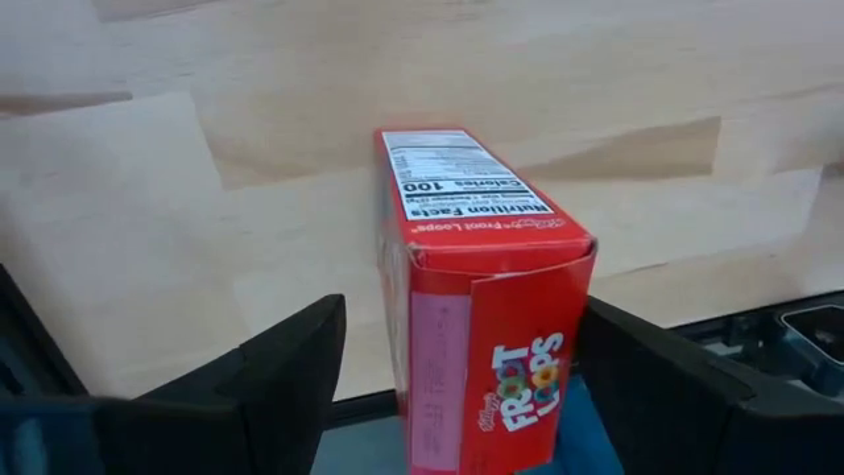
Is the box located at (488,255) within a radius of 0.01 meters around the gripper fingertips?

No.

